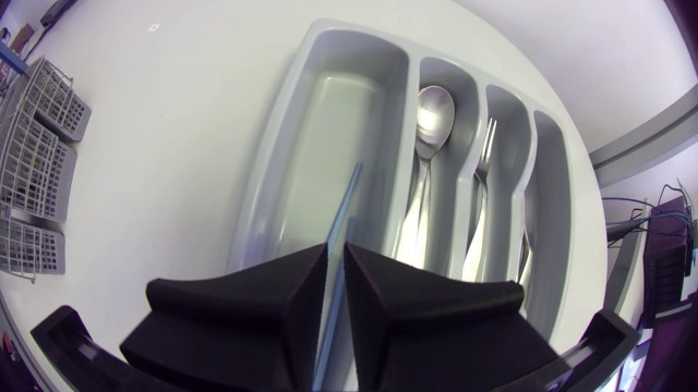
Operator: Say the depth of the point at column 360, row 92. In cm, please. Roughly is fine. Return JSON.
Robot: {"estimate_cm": 22}
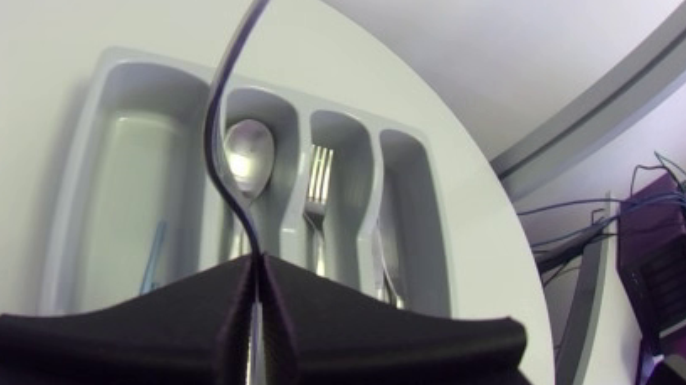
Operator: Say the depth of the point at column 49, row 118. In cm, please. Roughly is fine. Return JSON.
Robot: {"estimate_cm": 22}
